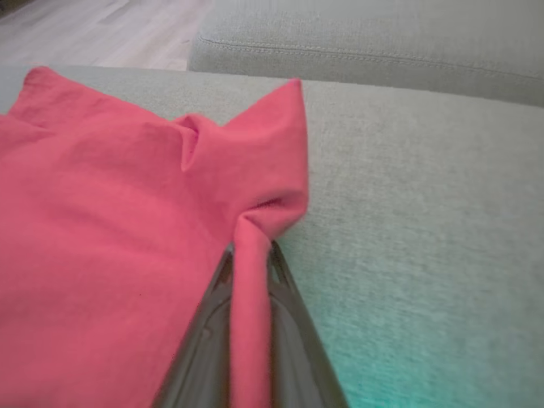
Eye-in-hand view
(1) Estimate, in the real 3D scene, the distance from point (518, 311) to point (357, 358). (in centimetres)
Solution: 6.5
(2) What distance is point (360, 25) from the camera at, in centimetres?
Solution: 36.0
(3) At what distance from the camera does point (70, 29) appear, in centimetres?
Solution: 132.3
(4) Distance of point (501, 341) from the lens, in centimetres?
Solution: 9.7
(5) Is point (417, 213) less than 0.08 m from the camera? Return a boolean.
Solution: False
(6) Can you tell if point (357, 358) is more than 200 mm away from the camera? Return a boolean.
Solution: False
